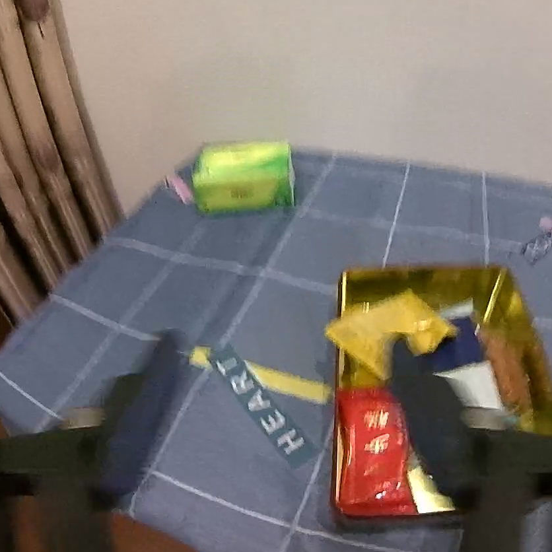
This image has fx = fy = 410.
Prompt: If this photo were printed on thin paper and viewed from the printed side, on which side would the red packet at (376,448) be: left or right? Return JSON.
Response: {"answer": "right"}

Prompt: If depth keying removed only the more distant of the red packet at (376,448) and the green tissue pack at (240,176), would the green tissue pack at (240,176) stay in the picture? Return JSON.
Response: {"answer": "no"}

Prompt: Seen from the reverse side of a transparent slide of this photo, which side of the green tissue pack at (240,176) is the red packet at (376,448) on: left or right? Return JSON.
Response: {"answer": "left"}

